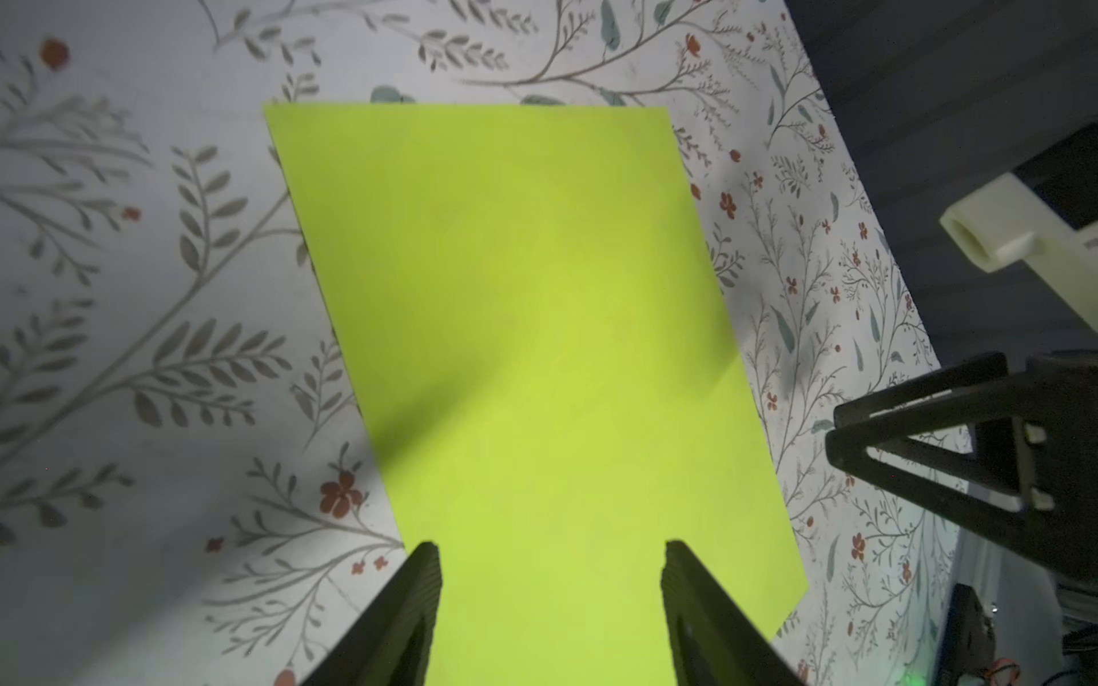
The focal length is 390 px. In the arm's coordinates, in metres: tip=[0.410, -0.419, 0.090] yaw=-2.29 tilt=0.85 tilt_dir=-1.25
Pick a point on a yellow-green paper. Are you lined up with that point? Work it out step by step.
Yellow-green paper: at (520, 289)
Spot straight below the gripper: (467, 517)
Offset right in the picture ~ 0.019 m
Offset up in the picture ~ 0.088 m
Picture right, in the arm's axes = (cos(yaw), sin(yaw)) = (cos(-2.29), sin(-2.29)) = (-0.659, -0.752)
Picture up, in the arm's axes = (-sin(yaw), cos(yaw)) = (0.752, -0.659)
Move = offset right * picture right + offset up * picture up = 0.019 * (-0.659, -0.752) + 0.088 * (0.752, -0.659) = (0.054, -0.072) m
New position = tip + move = (0.410, -0.419) + (0.054, -0.072) = (0.464, -0.491) m
Length of the move = sqrt(0.054**2 + (-0.072)**2) = 0.090 m
Lined up (within 0.02 m)? 0.090 >= 0.02, so no
